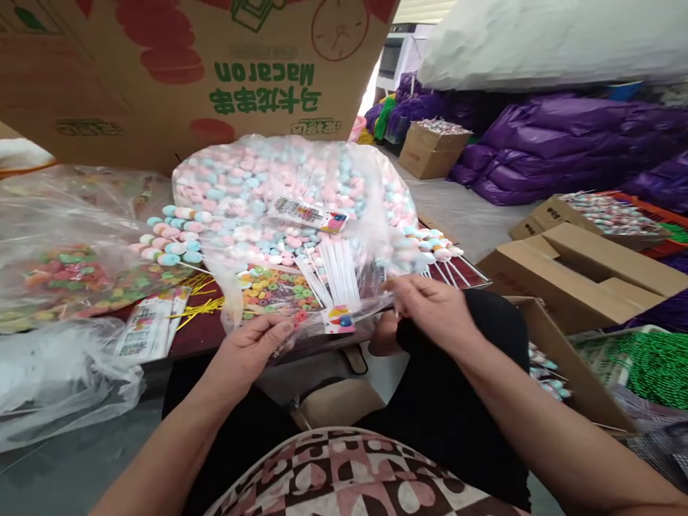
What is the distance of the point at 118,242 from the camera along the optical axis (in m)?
0.338

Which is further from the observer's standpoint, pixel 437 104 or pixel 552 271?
pixel 437 104

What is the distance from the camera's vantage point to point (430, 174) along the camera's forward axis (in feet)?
6.396

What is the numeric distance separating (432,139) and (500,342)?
1900mm

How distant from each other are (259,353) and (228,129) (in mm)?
614

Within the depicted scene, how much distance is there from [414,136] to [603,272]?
161.9 cm

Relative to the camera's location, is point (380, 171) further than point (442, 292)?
Yes

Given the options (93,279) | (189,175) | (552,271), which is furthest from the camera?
(552,271)

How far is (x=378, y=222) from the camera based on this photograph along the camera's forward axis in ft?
1.422

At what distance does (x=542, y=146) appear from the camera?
55.68 inches

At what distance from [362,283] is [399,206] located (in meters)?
0.227

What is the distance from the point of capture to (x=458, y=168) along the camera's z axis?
1.912 meters

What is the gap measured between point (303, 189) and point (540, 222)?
1.409m

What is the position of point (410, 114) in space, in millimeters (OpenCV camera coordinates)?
(516, -1513, 1838)

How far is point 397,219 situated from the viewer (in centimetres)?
47.3

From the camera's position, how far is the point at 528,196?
1673 millimetres

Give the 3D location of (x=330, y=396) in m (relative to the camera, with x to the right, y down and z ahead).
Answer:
(-0.029, 0.361, 0.438)

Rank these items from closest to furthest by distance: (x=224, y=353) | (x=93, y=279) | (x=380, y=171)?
(x=224, y=353) → (x=93, y=279) → (x=380, y=171)

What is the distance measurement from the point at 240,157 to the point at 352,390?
665 millimetres

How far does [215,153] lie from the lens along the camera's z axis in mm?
430

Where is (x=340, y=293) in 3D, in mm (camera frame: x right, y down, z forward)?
(-8, 80, 387)

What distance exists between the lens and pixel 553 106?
135.4 cm
